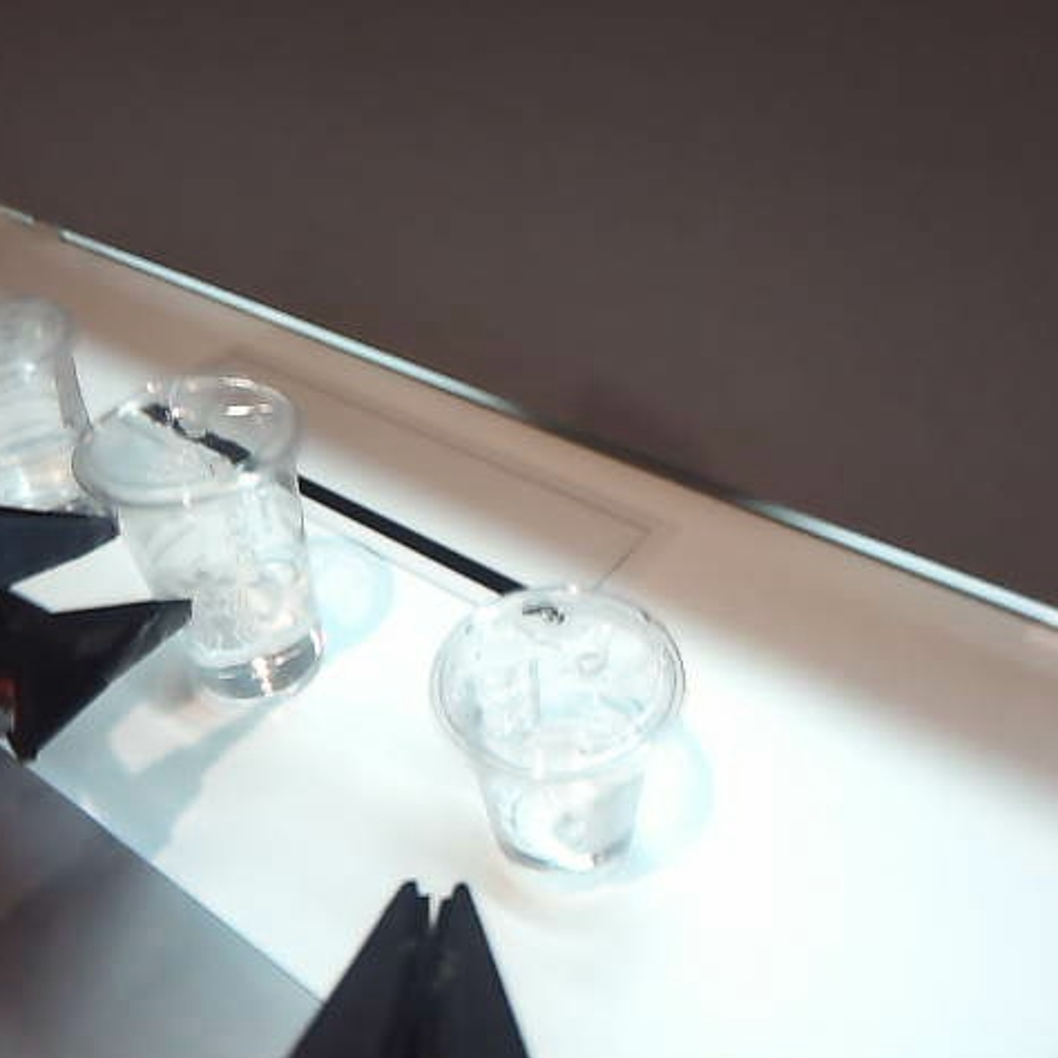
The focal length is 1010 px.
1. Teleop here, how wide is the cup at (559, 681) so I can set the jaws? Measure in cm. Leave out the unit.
8.4
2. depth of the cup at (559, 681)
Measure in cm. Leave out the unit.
37.7
